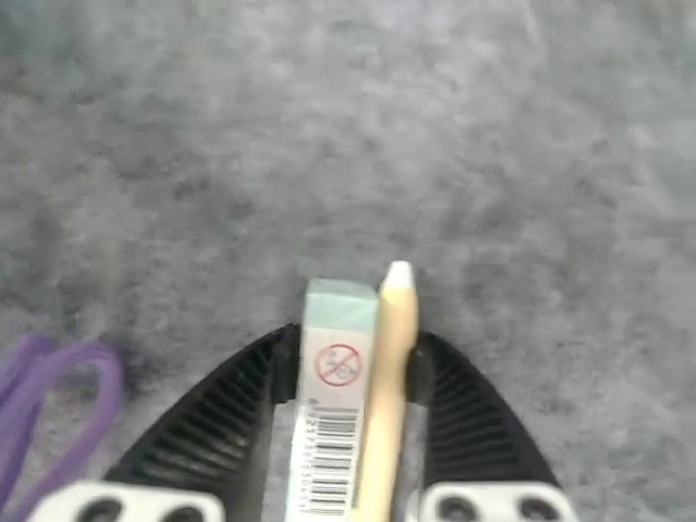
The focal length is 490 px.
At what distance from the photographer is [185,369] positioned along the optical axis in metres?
0.126

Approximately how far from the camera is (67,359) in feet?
0.420

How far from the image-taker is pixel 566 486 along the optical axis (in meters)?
0.125

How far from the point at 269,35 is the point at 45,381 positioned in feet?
0.345

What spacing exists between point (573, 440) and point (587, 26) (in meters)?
0.096

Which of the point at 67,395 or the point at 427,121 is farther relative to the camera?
the point at 67,395

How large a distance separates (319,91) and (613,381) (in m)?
0.097

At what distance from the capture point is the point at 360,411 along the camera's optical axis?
0.114 meters

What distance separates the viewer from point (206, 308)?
122mm

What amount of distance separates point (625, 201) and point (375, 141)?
5.8cm

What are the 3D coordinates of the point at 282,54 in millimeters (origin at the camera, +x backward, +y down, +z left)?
(-110, -46, 17)

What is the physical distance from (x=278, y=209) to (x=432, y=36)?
5.1 centimetres

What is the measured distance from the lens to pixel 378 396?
0.116m

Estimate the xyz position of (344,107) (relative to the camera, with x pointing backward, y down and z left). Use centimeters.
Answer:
(-11.1, -3.5, 0.3)

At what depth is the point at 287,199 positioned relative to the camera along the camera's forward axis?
116 millimetres

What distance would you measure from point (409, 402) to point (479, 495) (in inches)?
1.83

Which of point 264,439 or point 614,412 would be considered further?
point 614,412

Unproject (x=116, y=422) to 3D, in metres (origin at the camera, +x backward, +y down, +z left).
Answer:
(-0.131, 0.043, 0.064)

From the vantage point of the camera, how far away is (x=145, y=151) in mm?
116

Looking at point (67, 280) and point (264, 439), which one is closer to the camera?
point (264, 439)

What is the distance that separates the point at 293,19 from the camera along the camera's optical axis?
0.356 ft
